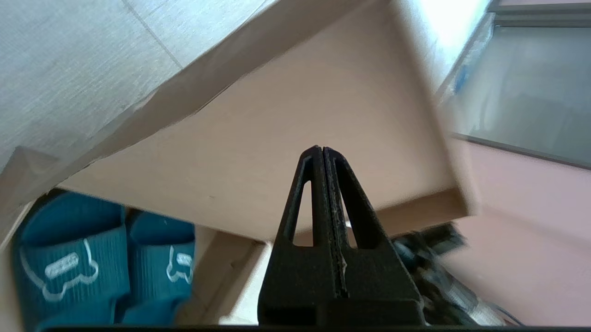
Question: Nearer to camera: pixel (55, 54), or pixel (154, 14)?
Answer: Pixel (55, 54).

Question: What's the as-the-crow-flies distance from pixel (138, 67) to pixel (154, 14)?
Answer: 7.9 cm.

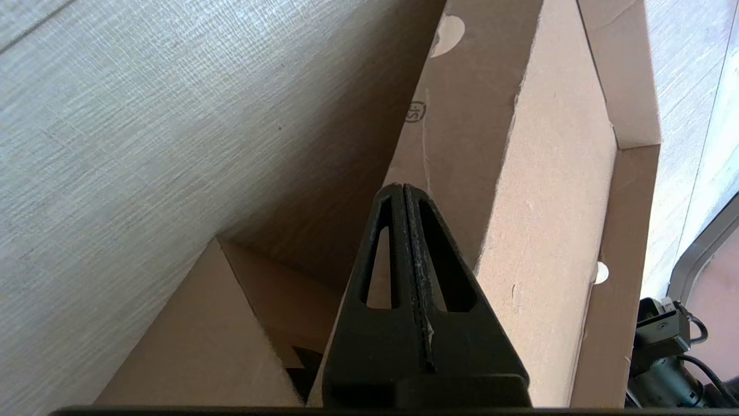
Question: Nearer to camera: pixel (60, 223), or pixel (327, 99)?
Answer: Pixel (60, 223).

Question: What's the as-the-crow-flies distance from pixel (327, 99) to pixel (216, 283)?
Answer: 12.6 cm.

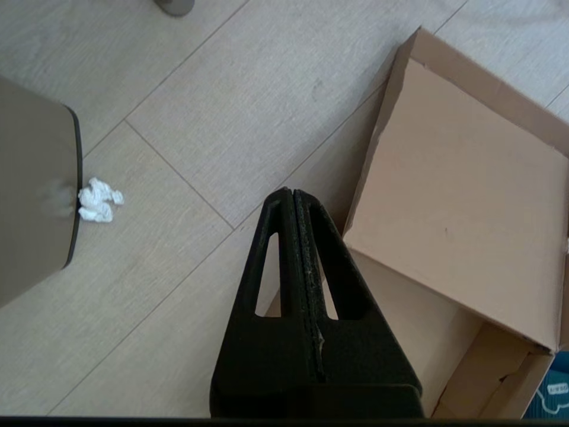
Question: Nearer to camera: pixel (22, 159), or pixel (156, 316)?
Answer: Pixel (22, 159).

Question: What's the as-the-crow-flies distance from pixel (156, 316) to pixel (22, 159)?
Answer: 29.0 cm.

